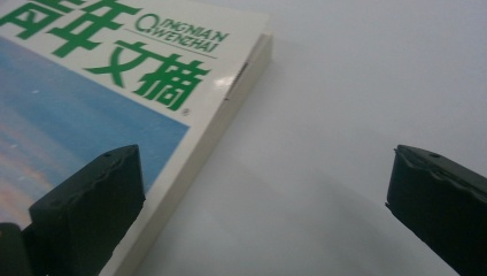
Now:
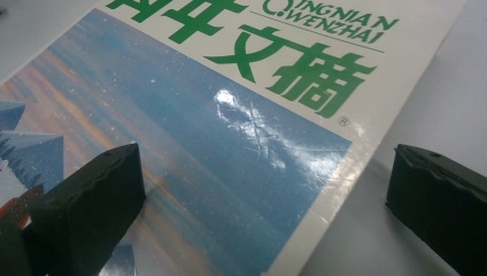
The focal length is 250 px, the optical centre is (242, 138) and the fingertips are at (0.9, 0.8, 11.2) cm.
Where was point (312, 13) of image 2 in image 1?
[172, 29]
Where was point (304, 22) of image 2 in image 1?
[166, 37]
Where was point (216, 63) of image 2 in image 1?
[92, 73]
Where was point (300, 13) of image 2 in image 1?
[163, 30]
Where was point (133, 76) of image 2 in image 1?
[16, 88]
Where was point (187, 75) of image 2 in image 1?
[67, 85]
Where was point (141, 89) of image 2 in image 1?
[24, 99]
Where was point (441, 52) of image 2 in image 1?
[275, 57]
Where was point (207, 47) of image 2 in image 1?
[86, 60]
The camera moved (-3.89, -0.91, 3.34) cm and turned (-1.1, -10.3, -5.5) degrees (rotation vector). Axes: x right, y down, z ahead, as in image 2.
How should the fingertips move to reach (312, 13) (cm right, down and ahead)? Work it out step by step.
Same point in image 1: (172, 29)
Lens distortion: small
Without the rotation = (172, 29) rotated by (1.1, 10.3, 5.5) degrees = (229, 23)
Parallax in x = 229 − 312 = -83 px
Pixels from centre = 229 − 242 = -13 px
Depth = (focal length × move right − pixels from centre × move ahead) ÷ parallax = (250 × (-3.89) − (-13) × 3.34) ÷ (-83) = (-972.5 − (-43.42)) ÷ (-83) = -929.08 ÷ (-83) = 11.2 cm
Right of the camera = (x − centre x) × depth ÷ focal length = (312 − 242) × 11.2 ÷ 250 = 3.1 cm
Down from the camera = (y − centre y) × depth ÷ focal length = (13 − 138) × 11.2 ÷ 250 = -5.6 cm
From the fingertips = (right, down, depth) − fingertips = (3.1, -5.6, 11.2) − (0.9, 0.8, 11.2) = (2.2, -6.4, 0.0) cm
Between the fingers? no
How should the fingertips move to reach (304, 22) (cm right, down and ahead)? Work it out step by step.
Same point in image 1: (166, 37)
Lens distortion: small
Without the rotation = (166, 37) rotated by (1.1, 10.3, 5.5) degrees = (222, 30)
Parallax in x = 222 − 304 = -82 px
Pixels from centre = 222 − 242 = -20 px
Depth = (focal length × move right − pixels from centre × move ahead) ÷ parallax = (250 × (-3.89) − (-20) × 3.34) ÷ (-82) = (-972.5 − (-66.8)) ÷ (-82) = -905.7 ÷ (-82) = 11.0 cm
Right of the camera = (x − centre x) × depth ÷ focal length = (304 − 242) × 11.0 ÷ 250 = 2.7 cm
Down from the camera = (y − centre y) × depth ÷ focal length = (22 − 138) × 11.0 ÷ 250 = -5.1 cm
From the fingertips = (right, down, depth) − fingertips = (2.7, -5.1, 11.0) − (0.9, 0.8, 11.2) = (1.8, -5.9, -0.2) cm
Between the fingers? no
